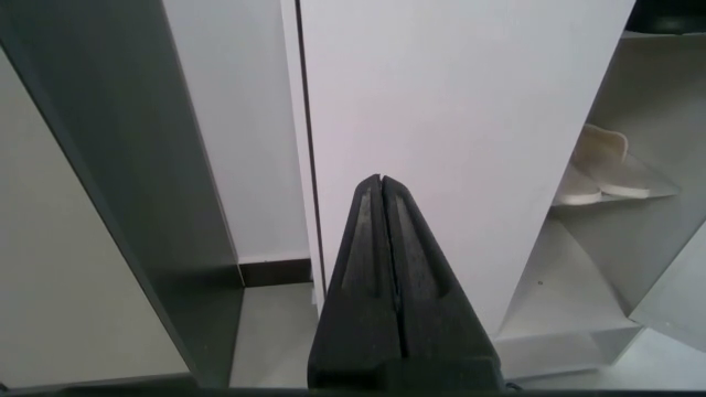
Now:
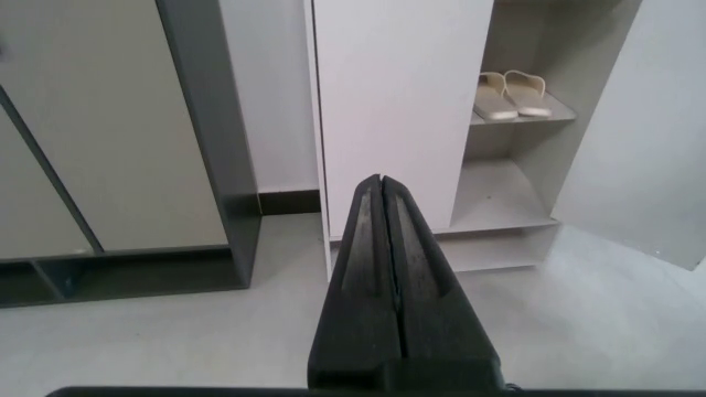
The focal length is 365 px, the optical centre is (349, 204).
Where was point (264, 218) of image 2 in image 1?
[247, 291]
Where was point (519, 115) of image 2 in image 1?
[602, 195]
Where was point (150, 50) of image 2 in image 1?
[15, 140]
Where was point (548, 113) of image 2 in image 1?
[645, 193]
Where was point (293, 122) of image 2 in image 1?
[282, 182]
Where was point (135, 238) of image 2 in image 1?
[51, 372]
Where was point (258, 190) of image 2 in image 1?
[238, 260]
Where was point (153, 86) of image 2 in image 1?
[35, 193]
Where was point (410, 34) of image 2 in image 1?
[469, 105]
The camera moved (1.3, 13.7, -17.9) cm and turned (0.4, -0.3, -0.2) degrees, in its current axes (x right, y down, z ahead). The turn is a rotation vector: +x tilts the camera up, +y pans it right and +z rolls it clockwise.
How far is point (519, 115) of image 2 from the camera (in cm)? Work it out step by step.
Match in image 1: (602, 195)
Lens distortion: small
With the camera's turn undone = (602, 195) rotated by (-0.4, 0.3, 0.2) degrees = (605, 198)
Disparity in x = 605 − 519 = 86 px
Pixels from centre = 605 − 349 = 256 px
Depth = (focal length × move right − pixels from centre × move ahead) / disparity = (365 × 1.3 − 256 × (-17.9)) / 86 = (474.5 − (-4582.4)) / 86 = 5056.9 / 86 = 58.8 cm
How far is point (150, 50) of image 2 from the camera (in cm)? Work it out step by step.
Match in image 1: (15, 140)
Lens distortion: small
With the camera's turn undone = (15, 140) rotated by (-0.4, 0.3, 0.2) degrees = (19, 142)
Disparity in x = 19 − 150 = -131 px
Pixels from centre = 19 − 349 = -330 px
Depth = (focal length × move right − pixels from centre × move ahead) / disparity = (365 × 1.3 − (-330) × (-17.9)) / (-131) = (474.5 − 5907) / (-131) = -5432.5 / (-131) = 41.5 cm
